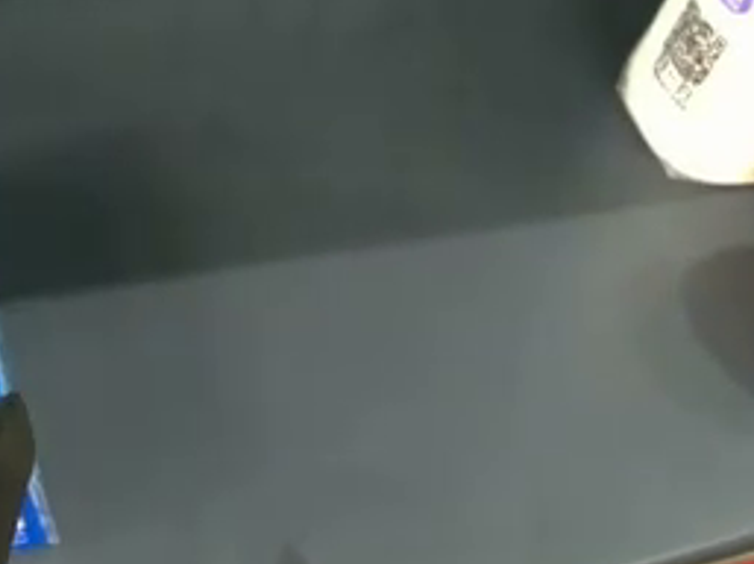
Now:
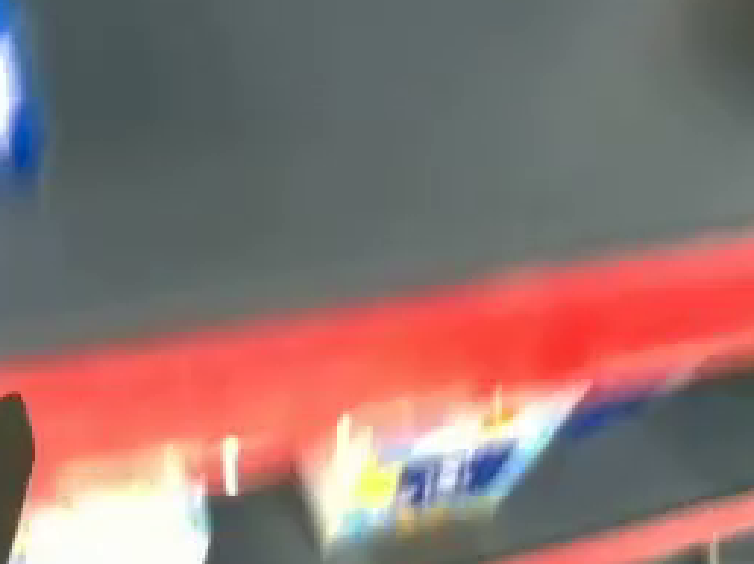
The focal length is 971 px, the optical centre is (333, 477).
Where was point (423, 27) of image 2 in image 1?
[431, 366]
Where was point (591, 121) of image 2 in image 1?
[599, 457]
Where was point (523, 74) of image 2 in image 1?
[531, 410]
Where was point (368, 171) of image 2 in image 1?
[381, 531]
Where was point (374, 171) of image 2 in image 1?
[387, 531]
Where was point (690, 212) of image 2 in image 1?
[702, 551]
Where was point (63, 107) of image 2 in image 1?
[79, 481]
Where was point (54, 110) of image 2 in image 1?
[70, 485]
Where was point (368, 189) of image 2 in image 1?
[381, 551]
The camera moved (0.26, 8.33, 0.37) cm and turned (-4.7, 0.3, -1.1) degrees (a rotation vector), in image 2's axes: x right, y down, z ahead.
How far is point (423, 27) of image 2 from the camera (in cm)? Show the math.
Match in image 1: (431, 366)
Lens distortion: small
Corrected for the turn = (431, 366) rotated by (4.7, -0.3, 1.1) degrees = (430, 286)
Parallax in y = 286 − 27 = 259 px
Pixels from centre = 286 − 477 = -191 px
Depth = (focal length × move down − pixels from centre × move ahead) ÷ parallax = (971 × 8.33 − (-191) × 0.37) ÷ 259 = (8088.43 − (-70.67)) ÷ 259 = 8159.1 ÷ 259 = 31.5 cm
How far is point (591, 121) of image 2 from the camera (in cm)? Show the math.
Match in image 1: (599, 457)
Lens distortion: small
Corrected for the turn = (599, 457) rotated by (4.7, -0.3, 1.1) degrees = (596, 382)
Parallax in y = 382 − 121 = 261 px
Pixels from centre = 382 − 477 = -95 px
Depth = (focal length × move down − pixels from centre × move ahead) ÷ parallax = (971 × 8.33 − (-95) × 0.37) ÷ 261 = (8088.43 − (-35.15)) ÷ 261 = 8123.58 ÷ 261 = 31.1 cm
